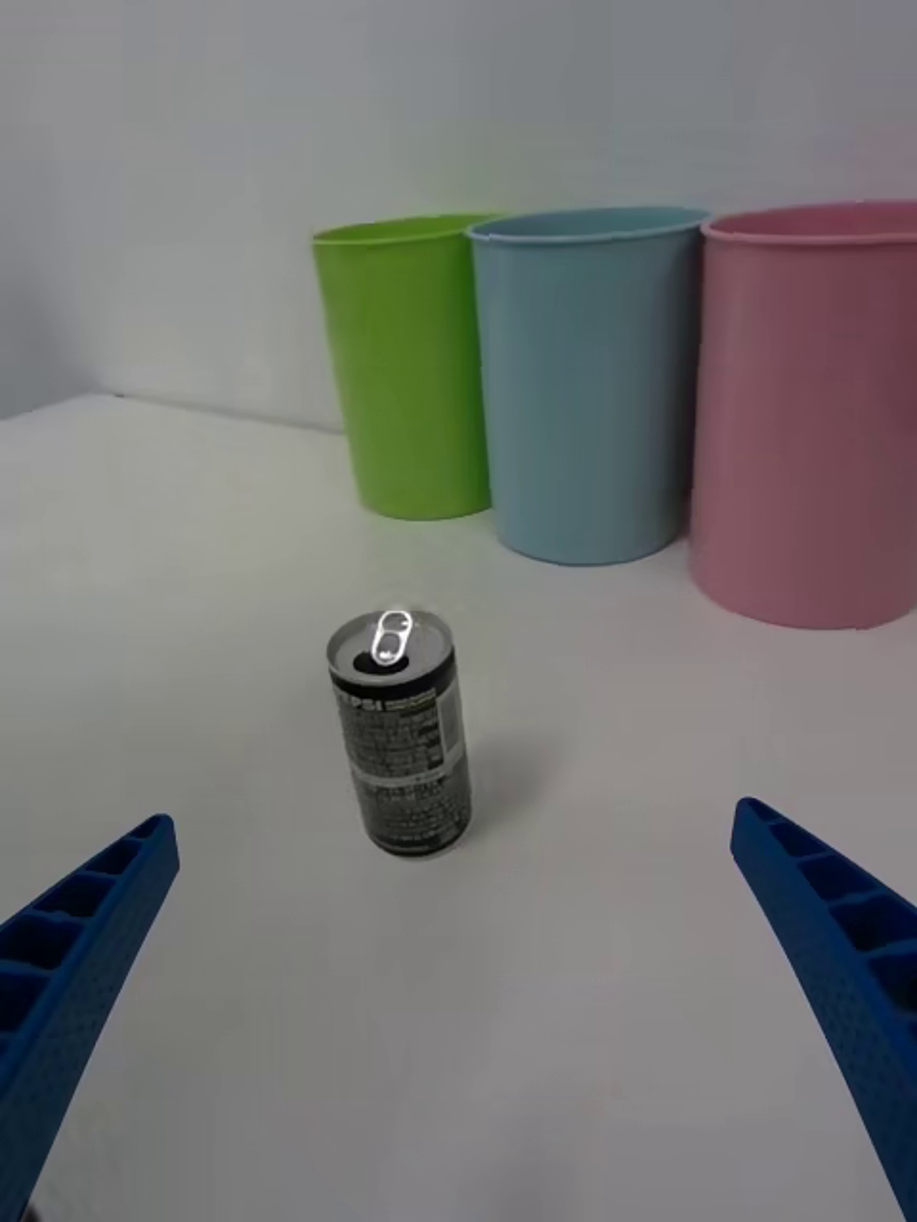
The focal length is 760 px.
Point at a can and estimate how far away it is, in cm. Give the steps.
Location: (398, 736)
Endpoints: (344, 740), (464, 726)
Apparent size = sqrt((464 - 344)^2 + (740 - 726)^2) = 121 px
Real size: about 5.1 cm
Depth = focal length * real size / apparent size = 760 * 5.1 / 121 = 32.0 cm
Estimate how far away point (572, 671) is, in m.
0.45
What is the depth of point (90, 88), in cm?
82.0
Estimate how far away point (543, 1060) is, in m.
0.26
